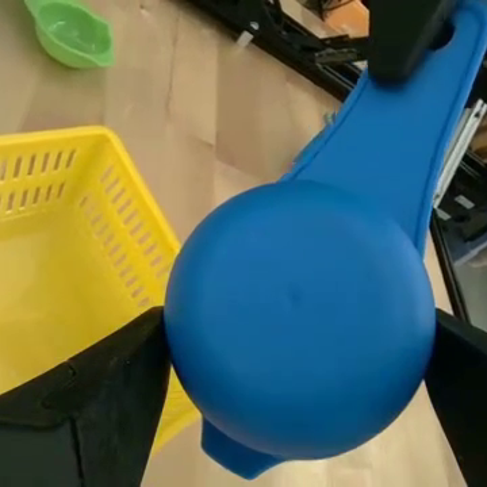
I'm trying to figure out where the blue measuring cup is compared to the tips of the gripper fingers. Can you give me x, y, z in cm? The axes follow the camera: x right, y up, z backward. (-0.1, 0.8, 2.5)
